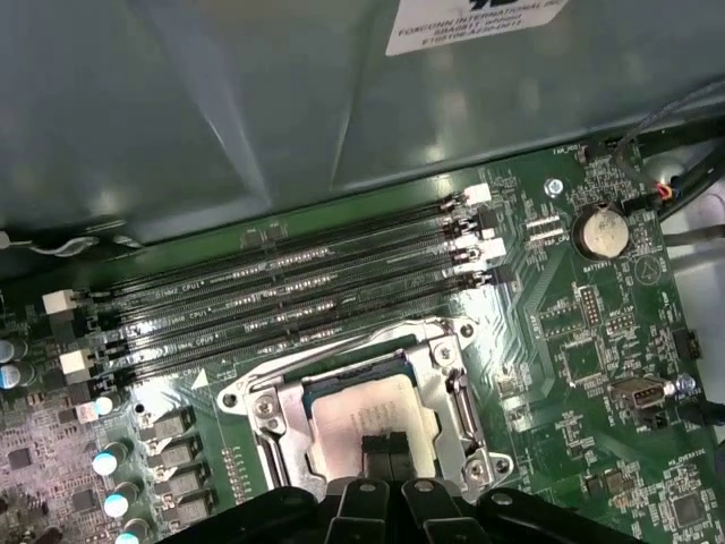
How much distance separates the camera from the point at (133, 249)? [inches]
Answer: around 6.4 inches
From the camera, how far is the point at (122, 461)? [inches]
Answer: around 6.3 inches
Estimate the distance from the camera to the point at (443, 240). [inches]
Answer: around 6.9 inches
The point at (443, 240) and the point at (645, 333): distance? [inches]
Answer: around 3.8 inches
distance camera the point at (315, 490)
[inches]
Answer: around 6.3 inches
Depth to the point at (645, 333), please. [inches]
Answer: around 7.4 inches
